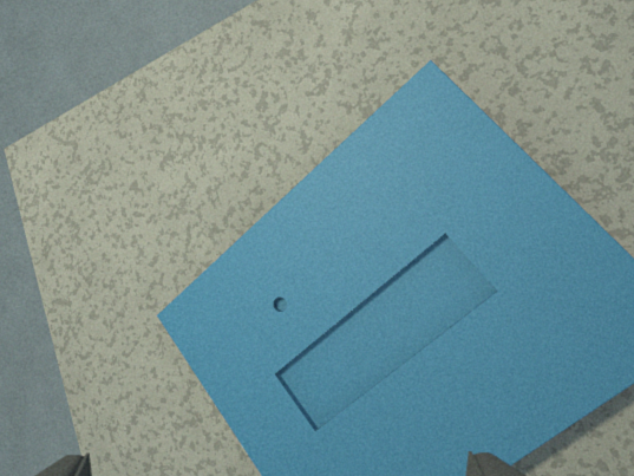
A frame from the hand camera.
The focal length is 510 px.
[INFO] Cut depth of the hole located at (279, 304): 5 mm
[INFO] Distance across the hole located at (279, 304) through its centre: 8 mm
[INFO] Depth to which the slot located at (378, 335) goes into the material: 5 mm
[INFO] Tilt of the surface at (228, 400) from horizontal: 0°
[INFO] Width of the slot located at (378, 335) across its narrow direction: 35 mm
